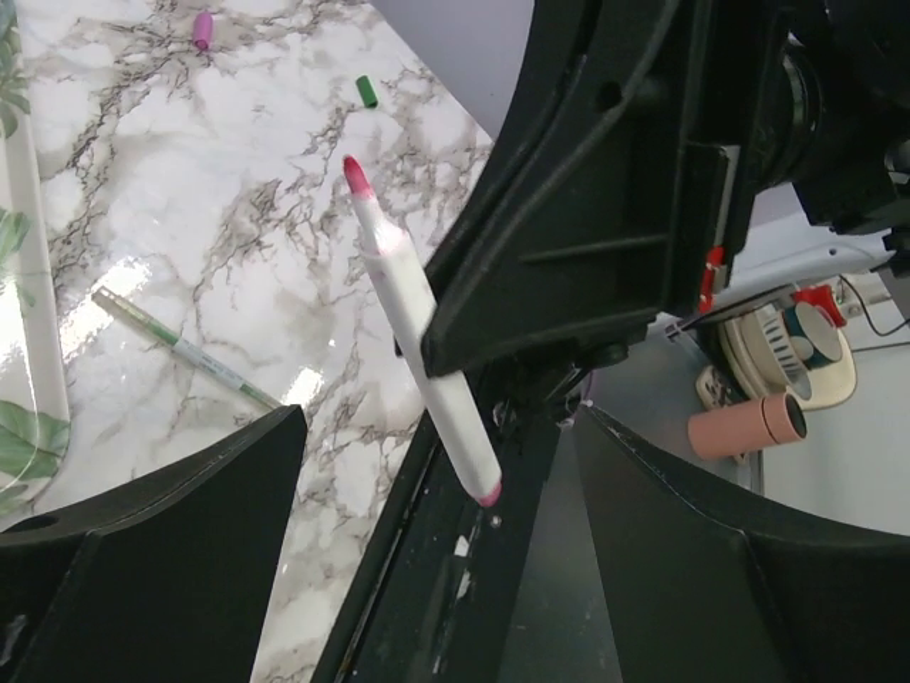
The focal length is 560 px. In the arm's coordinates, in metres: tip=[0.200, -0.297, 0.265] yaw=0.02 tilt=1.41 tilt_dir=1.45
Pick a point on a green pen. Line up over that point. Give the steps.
Green pen: at (185, 350)
Going straight down, the gripper lands at: (435, 418)
Offset right in the picture ≈ -0.017 m
Offset up in the picture ≈ 0.112 m
Picture right, in the arm's axes = (cos(yaw), sin(yaw)) = (cos(0.02), sin(0.02)) = (1.000, 0.020)
Picture up, in the arm's axes = (-sin(yaw), cos(yaw)) = (-0.020, 1.000)
Move = offset right × picture right + offset up × picture up = -0.017 × (1.000, 0.020) + 0.112 × (-0.020, 1.000) = (-0.019, 0.112) m
Goal = tip + move = (0.200, -0.297) + (-0.019, 0.112) = (0.181, -0.185) m
Distance to move = √((-0.019)² + 0.112²) = 0.114 m
Lined up before the move (within 0.02 m)? 0.114 ≥ 0.02, so no
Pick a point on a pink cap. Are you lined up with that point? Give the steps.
Pink cap: at (202, 29)
Going straight down, the gripper lands at: (435, 418)
Offset right in the picture ≈ -0.068 m
Offset up in the picture ≈ 0.381 m
Picture right, in the arm's axes = (cos(yaw), sin(yaw)) = (cos(0.02), sin(0.02)) = (1.000, 0.020)
Picture up, in the arm's axes = (-sin(yaw), cos(yaw)) = (-0.020, 1.000)
Move = offset right × picture right + offset up × picture up = -0.068 × (1.000, 0.020) + 0.381 × (-0.020, 1.000) = (-0.076, 0.380) m
Goal = tip + move = (0.200, -0.297) + (-0.076, 0.380) = (0.124, 0.083) m
Distance to move = √((-0.076)² + 0.380²) = 0.388 m
Lined up (within 0.02 m)? 0.388 ≥ 0.02, so no
